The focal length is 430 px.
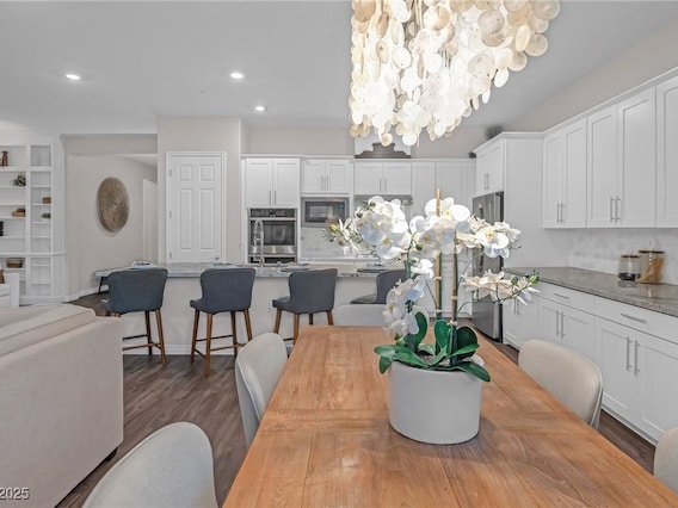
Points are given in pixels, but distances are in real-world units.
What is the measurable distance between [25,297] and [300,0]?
7172 millimetres

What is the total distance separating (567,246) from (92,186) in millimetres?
8105

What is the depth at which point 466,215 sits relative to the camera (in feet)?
3.27

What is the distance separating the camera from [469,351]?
1.01 meters

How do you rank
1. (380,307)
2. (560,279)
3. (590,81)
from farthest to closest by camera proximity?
1. (590,81)
2. (560,279)
3. (380,307)

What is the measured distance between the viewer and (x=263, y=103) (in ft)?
17.6

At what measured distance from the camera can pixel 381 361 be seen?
107 centimetres

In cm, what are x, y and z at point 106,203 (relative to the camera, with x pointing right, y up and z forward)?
(-462, 101, 855)

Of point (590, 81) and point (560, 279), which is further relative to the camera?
point (590, 81)

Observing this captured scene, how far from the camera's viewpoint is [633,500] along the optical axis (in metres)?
0.79

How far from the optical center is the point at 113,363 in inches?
91.5

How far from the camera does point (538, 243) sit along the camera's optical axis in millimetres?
4701

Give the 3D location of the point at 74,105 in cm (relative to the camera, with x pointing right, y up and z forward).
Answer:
(-343, 193, 558)

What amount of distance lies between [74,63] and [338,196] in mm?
3526

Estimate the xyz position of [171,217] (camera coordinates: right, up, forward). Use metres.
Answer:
(-2.35, 0.51, 6.02)

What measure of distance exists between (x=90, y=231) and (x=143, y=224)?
210 centimetres

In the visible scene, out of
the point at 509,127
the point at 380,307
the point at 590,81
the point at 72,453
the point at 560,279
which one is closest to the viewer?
the point at 72,453

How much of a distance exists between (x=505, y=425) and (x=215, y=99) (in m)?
5.12

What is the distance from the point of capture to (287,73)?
4.41 m

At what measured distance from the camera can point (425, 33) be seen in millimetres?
1364

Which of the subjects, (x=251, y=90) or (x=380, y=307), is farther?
(x=251, y=90)

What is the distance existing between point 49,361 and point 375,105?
1718 mm

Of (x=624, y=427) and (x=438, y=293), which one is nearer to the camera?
(x=438, y=293)
